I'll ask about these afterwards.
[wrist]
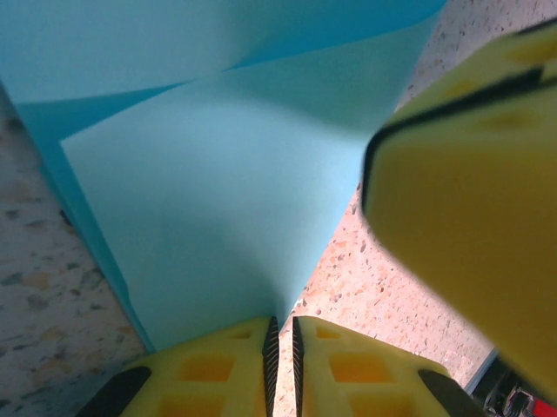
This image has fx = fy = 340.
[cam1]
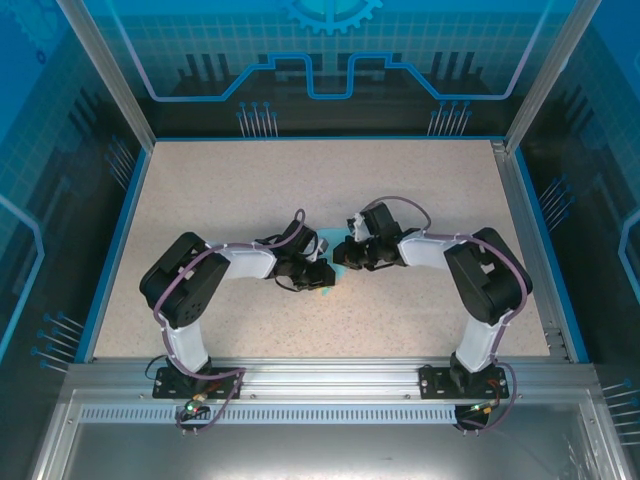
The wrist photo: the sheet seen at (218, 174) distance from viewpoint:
3 inches
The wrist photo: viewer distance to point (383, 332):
6 inches
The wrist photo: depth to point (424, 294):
6 inches
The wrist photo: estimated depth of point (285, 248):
3 inches
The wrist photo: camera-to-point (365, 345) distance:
3 inches
